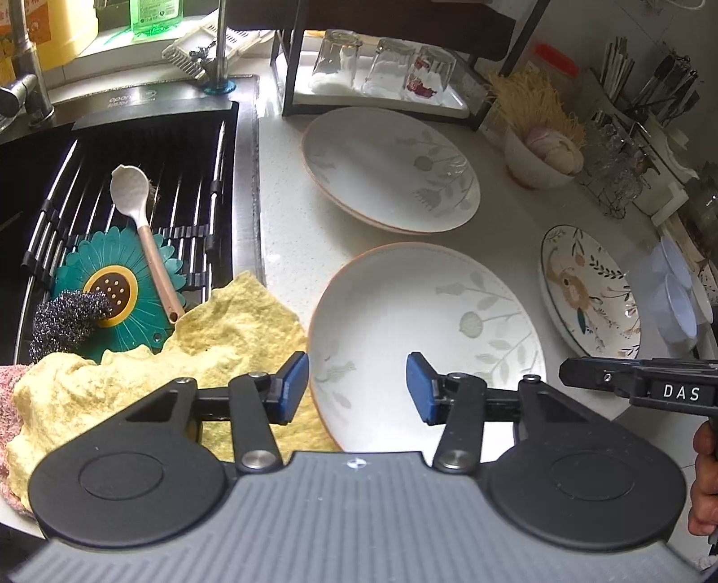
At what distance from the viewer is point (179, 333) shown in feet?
0.785

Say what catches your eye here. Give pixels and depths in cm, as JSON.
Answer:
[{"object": "yellow cloth", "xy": [214, 345], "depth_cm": 24.2}]

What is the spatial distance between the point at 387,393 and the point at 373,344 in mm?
39

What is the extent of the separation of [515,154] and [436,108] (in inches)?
5.43

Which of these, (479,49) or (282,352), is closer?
(282,352)

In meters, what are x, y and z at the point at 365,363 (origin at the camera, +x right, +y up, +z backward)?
(0.005, -0.058, -0.248)

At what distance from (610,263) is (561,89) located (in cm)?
37.9

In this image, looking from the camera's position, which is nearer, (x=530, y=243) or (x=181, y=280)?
(x=181, y=280)

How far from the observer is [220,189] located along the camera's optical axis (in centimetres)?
32.5

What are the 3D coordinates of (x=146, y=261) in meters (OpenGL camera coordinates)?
(-0.194, 0.023, -0.264)

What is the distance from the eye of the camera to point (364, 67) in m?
0.459

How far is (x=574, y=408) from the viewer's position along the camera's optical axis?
0.074m

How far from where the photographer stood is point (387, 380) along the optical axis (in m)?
0.249

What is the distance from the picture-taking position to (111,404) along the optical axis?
177mm

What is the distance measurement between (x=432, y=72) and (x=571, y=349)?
0.429 m

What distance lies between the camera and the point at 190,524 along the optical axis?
39mm

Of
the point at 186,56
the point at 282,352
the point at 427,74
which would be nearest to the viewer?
the point at 282,352

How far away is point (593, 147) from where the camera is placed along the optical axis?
0.469 meters
